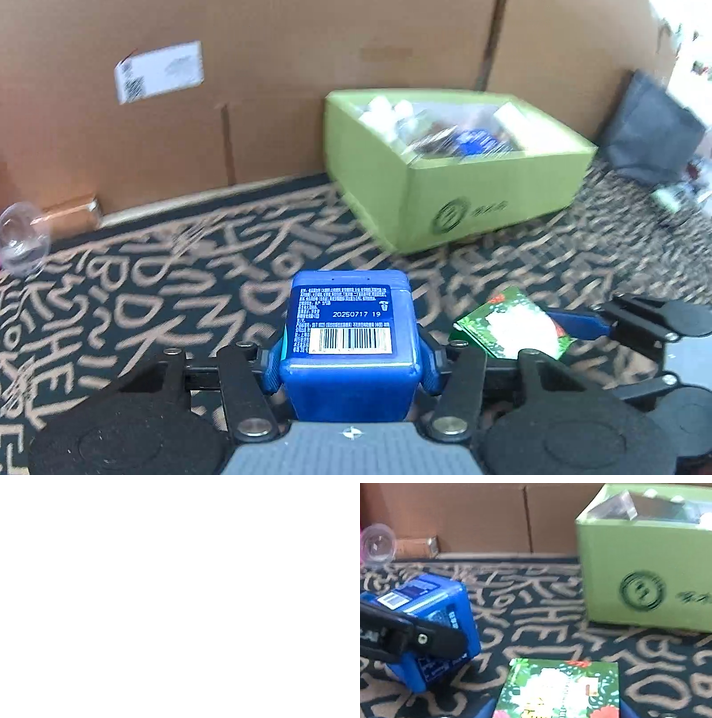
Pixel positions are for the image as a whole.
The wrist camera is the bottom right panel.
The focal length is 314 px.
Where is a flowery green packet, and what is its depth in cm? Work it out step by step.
Position in the image: (560, 707)
Endpoints: (494, 711), (619, 717)
Size in the image = sqrt((619 - 494)^2 + (717 - 711)^2) = 125 px
Actual size ≈ 5.0 cm
Depth = focal length * actual size / size in the image = 314 * 5.0 / 125 = 12.6 cm
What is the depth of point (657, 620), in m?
0.236
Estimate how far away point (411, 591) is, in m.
0.175
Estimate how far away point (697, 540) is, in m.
0.181
